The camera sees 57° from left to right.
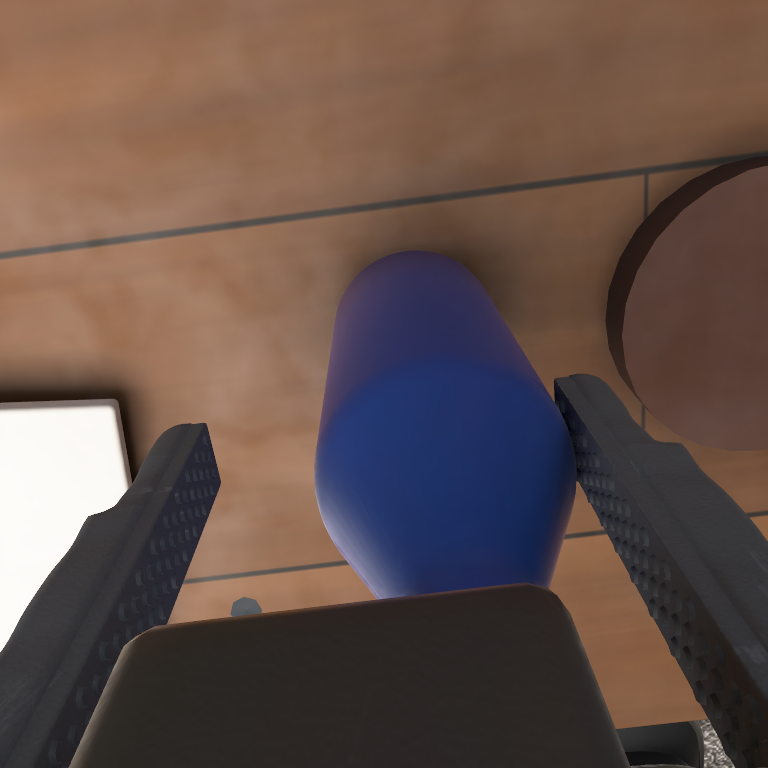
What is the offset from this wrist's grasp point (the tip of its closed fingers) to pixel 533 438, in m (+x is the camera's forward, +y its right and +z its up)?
(-0.038, 0.028, 0.001)

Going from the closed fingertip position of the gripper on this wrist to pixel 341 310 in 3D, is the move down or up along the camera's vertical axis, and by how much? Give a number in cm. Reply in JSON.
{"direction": "up", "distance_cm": 3.4}

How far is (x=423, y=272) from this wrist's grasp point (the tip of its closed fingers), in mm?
60

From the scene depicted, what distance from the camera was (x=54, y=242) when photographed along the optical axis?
23.9 cm

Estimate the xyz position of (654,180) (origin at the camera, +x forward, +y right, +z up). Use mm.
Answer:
(236, 90, 68)

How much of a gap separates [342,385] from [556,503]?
52mm

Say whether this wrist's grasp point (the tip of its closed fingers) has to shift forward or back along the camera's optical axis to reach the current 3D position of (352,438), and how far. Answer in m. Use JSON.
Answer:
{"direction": "back", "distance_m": 0.033}

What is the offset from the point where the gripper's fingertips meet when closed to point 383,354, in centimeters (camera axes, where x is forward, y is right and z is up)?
(-1.8, 0.0, 1.8)

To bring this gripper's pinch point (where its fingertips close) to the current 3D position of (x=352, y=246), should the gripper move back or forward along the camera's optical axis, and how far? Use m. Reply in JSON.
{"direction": "forward", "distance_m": 0.073}

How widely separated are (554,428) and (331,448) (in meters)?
0.044

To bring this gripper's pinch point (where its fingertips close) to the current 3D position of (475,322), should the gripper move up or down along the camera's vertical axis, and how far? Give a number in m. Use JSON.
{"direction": "up", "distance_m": 0.026}

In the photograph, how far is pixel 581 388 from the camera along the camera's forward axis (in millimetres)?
154

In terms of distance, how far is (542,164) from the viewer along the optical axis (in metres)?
0.233

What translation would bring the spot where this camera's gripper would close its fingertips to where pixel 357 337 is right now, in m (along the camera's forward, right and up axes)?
(0.006, -0.006, 0.023)

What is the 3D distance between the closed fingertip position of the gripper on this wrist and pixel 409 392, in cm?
3.6

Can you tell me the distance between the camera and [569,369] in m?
0.260

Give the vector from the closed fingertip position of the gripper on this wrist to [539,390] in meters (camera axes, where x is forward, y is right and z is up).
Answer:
(-0.025, 0.032, 0.010)

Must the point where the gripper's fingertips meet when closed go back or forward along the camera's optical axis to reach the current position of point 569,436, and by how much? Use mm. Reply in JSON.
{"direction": "back", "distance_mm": 24}

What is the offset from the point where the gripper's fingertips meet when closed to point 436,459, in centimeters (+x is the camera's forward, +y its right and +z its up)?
(-4.7, 0.9, -0.2)

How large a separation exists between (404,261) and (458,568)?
0.136 meters
